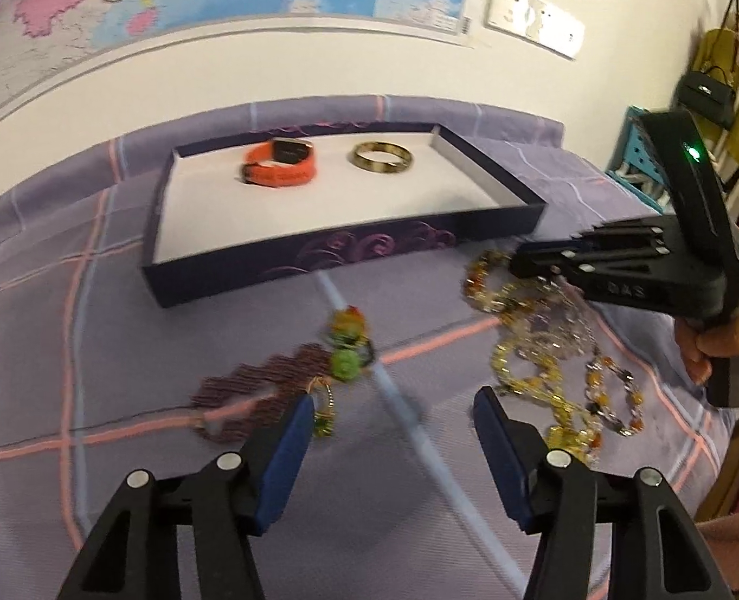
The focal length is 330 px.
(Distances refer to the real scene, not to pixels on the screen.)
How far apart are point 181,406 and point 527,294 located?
214mm

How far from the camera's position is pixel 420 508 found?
0.11 metres

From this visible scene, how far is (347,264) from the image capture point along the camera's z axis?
0.21 m

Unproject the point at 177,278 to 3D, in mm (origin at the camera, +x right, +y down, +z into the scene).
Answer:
(-106, -13, 162)

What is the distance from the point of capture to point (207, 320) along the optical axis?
16.9 centimetres

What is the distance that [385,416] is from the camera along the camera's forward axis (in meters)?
0.14

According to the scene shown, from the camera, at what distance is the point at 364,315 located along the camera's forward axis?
0.18m

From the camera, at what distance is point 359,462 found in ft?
0.42

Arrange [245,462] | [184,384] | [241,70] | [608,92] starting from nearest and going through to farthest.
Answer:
[245,462]
[184,384]
[241,70]
[608,92]

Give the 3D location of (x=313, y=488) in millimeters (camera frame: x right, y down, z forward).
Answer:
(-23, 75, 117)

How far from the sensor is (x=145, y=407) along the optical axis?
0.13 m

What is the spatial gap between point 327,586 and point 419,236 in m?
0.20

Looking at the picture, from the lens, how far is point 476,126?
0.46 metres

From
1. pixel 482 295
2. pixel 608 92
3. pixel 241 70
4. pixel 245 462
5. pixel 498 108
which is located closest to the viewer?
pixel 245 462

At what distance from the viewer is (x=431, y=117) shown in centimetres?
42.1

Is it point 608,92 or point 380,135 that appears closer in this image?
point 380,135

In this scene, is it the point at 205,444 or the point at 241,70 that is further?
the point at 241,70

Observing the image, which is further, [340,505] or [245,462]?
[340,505]

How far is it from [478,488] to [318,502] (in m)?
0.07

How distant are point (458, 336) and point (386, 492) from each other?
94 mm

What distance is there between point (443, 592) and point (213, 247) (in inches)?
9.10

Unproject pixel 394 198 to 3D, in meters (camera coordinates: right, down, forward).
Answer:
(0.020, -0.085, 0.270)

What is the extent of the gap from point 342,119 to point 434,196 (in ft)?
0.61
